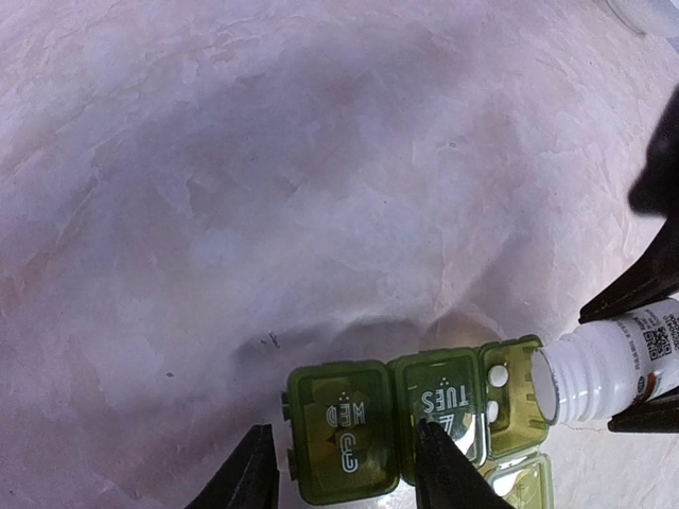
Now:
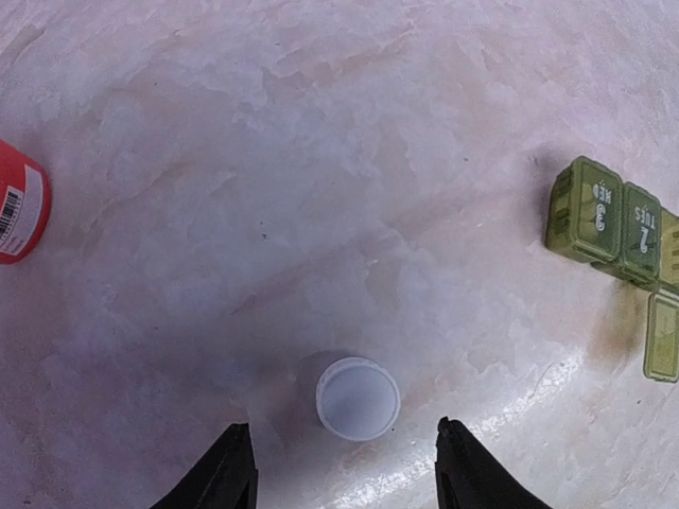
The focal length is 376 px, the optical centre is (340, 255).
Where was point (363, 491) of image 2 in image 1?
out of view
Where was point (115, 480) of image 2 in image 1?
out of view
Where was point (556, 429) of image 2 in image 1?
out of view
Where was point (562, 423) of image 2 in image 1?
out of view
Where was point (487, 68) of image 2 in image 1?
[195, 212]
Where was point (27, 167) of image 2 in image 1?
out of view
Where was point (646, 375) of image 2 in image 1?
out of view
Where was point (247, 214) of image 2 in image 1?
out of view
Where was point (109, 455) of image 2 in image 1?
out of view
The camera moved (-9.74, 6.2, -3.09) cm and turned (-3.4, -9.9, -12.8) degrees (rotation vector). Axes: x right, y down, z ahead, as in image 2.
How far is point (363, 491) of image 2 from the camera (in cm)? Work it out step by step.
Same point in image 1: out of view, so can't triangulate
Estimated depth: about 12.8 cm
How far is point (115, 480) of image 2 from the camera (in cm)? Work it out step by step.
Same point in image 1: out of view, so can't triangulate
Estimated depth: about 11.9 cm
